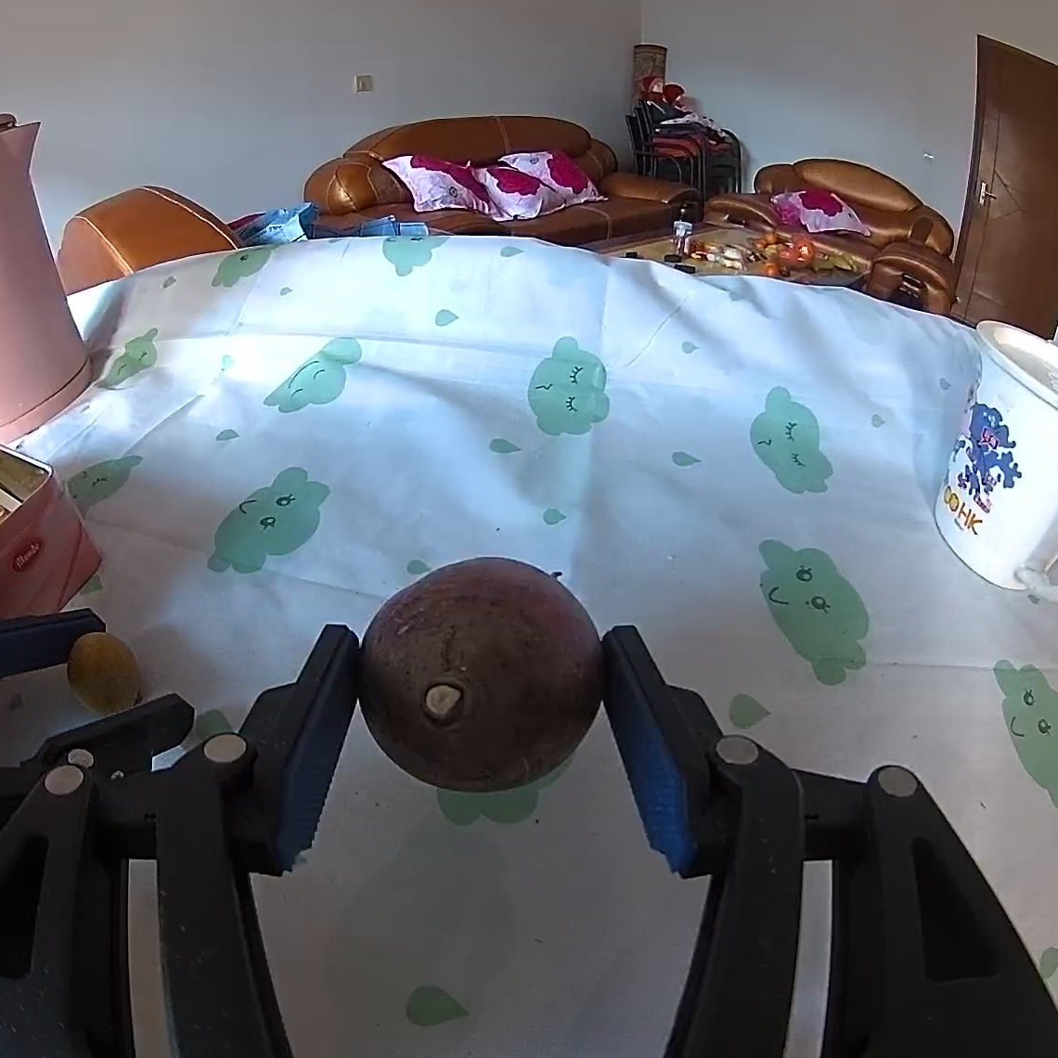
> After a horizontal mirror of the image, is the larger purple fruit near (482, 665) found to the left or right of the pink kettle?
left
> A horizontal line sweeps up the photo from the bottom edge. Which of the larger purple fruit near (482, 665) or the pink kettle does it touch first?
the larger purple fruit
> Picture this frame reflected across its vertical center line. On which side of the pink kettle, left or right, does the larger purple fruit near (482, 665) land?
left
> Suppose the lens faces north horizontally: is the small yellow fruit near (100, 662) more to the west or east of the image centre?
west
